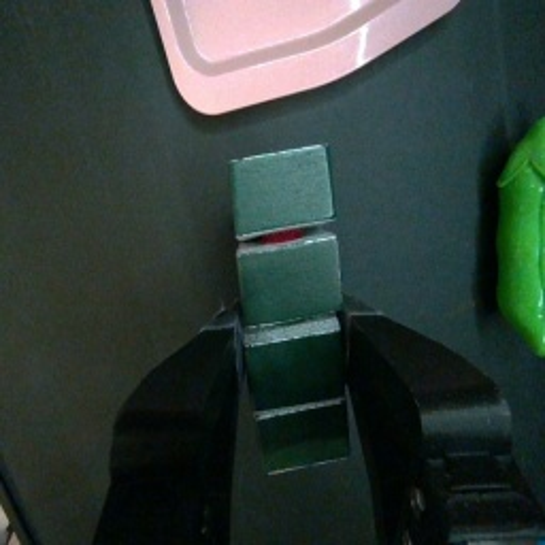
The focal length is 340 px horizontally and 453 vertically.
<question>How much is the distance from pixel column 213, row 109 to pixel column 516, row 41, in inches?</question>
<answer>Approximately 6.4in.</answer>
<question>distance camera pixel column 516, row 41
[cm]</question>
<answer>Somewhere near 17.7cm.</answer>
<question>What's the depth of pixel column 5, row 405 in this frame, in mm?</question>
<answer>Roughly 176mm.</answer>
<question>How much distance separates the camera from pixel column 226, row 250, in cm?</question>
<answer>17.7cm.</answer>
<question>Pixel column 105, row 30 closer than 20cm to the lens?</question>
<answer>yep</answer>
